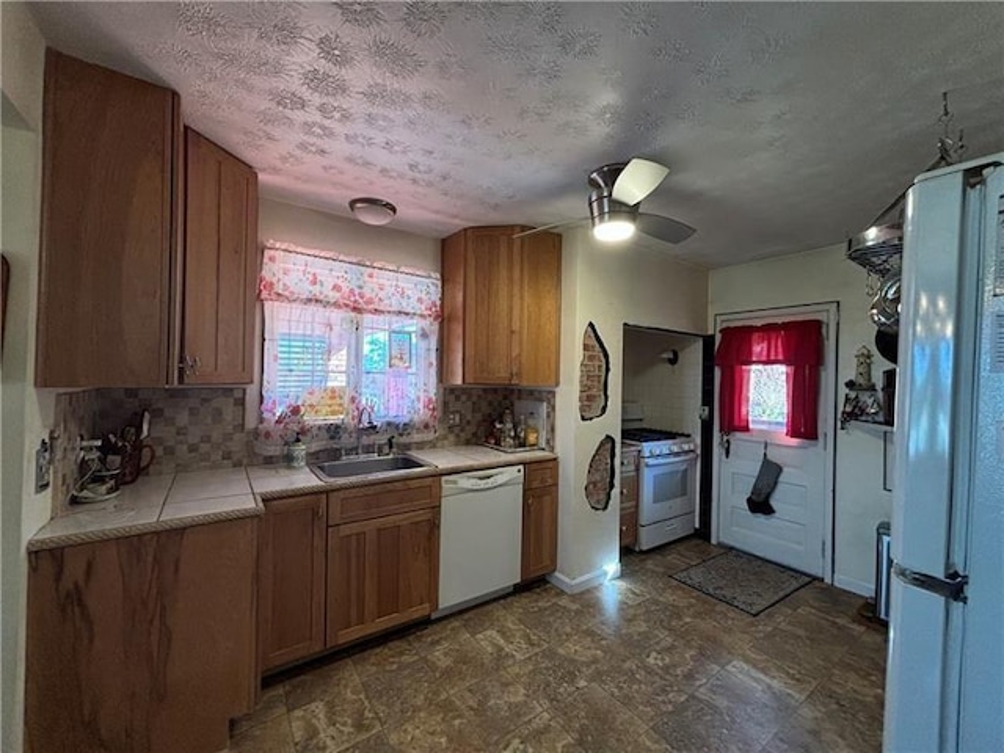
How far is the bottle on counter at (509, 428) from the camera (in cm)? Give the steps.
Endpoints: (508, 407), (508, 448)
Real span ≈ 30.7 cm
Span in pixels = 448 - 407 = 41 px
Focal length ≈ 420 px
Depth = focal length · real span / span in pixels = 420 · 30.7 / 41 = 314.5 cm
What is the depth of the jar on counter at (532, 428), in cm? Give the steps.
Endpoints: (531, 412), (531, 447)
Real span ≈ 25.5 cm
Span in pixels = 447 - 412 = 35 px
Depth = focal length · real span / span in pixels = 420 · 25.5 / 35 = 306.0 cm
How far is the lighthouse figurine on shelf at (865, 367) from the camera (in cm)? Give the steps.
Endpoints: (863, 345), (864, 389)
Real span ≈ 30.3 cm
Span in pixels = √((864 - 863)² + (389 - 345)²) = 44 px
Depth = focal length · real span / span in pixels = 420 · 30.3 / 44 = 289.2 cm
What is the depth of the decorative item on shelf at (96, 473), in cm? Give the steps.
Endpoints: (100, 438), (93, 503)
Real span ≈ 27.0 cm
Span in pixels = √((100 - 93)² + (503 - 438)²) = 65 px
Depth = focal length · real span / span in pixels = 420 · 27.0 / 65 = 174.5 cm
